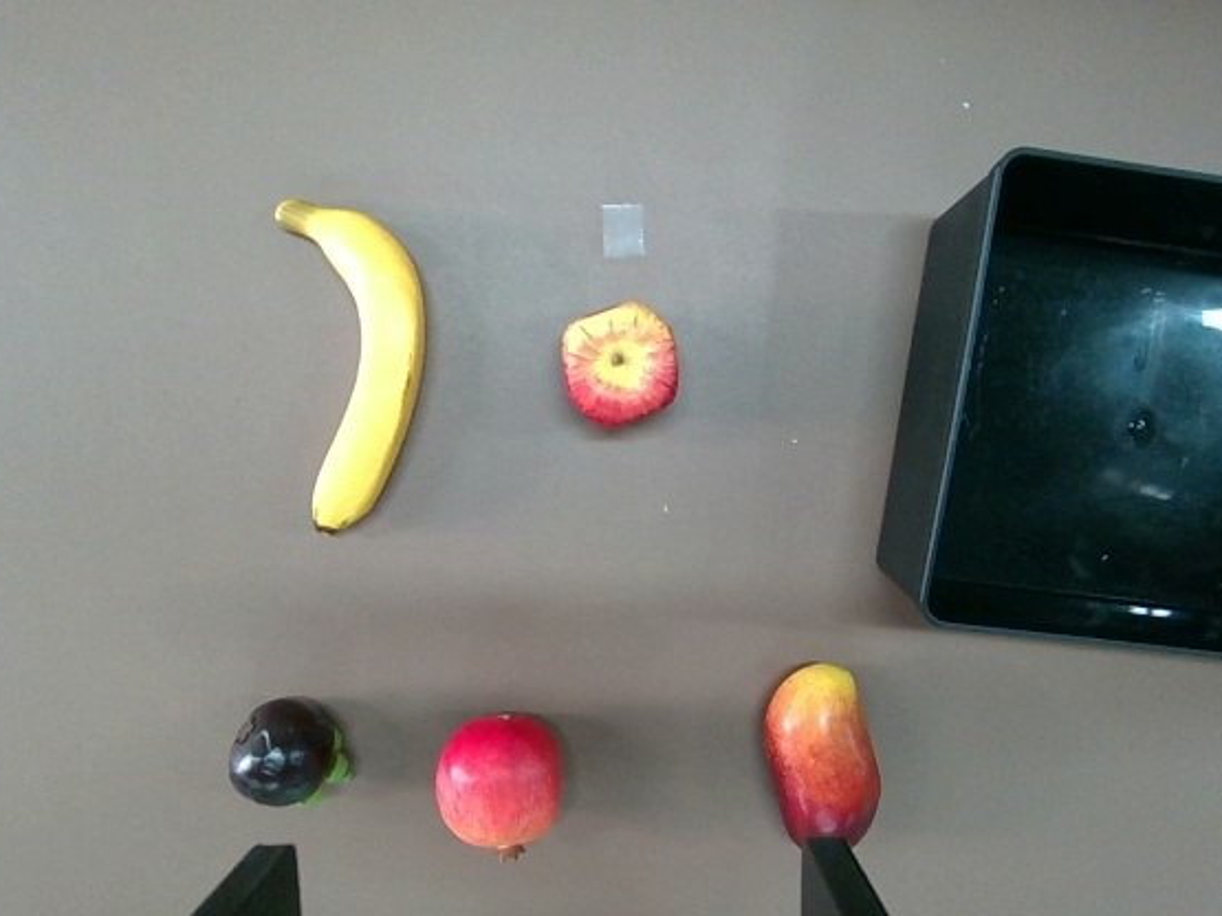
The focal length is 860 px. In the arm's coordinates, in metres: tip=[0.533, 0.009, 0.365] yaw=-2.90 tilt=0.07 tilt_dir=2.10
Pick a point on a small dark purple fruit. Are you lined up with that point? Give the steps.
Small dark purple fruit: at (287, 749)
Spot straight below the gripper: (581, 544)
Offset right in the image ~ -0.172 m
Offset up in the image ~ -0.109 m
Image right, in the arm's axes = (cos(yaw), sin(yaw)) = (cos(-2.90), sin(-2.90)) = (-0.971, -0.239)
Image up, in the arm's axes = (-sin(yaw), cos(yaw)) = (0.239, -0.971)
Move = offset right * image right + offset up * image up = -0.172 * (-0.971, -0.239) + (-0.109) * (0.239, -0.971) = (0.141, 0.147) m
New position = tip + move = (0.533, 0.009) + (0.141, 0.147) = (0.674, 0.156) m
Distance to move = sqrt(0.141**2 + 0.147**2) = 0.204 m
Lined up (within 0.02 m)? 0.204 >= 0.02, so no
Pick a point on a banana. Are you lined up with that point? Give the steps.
Banana: at (362, 247)
Spot straight below the gripper: (581, 544)
Offset right in the image ~ -0.117 m
Offset up in the image ~ 0.175 m
Image right, in the arm's axes = (cos(yaw), sin(yaw)) = (cos(-2.90), sin(-2.90)) = (-0.971, -0.239)
Image up, in the arm's axes = (-sin(yaw), cos(yaw)) = (0.239, -0.971)
Move = offset right * image right + offset up * image up = -0.117 * (-0.971, -0.239) + 0.175 * (0.239, -0.971) = (0.155, -0.142) m
New position = tip + move = (0.533, 0.009) + (0.155, -0.142) = (0.688, -0.133) m
Distance to move = sqrt(0.155**2 + (-0.142)**2) = 0.210 m
Lined up (within 0.02 m)? 0.210 >= 0.02, so no
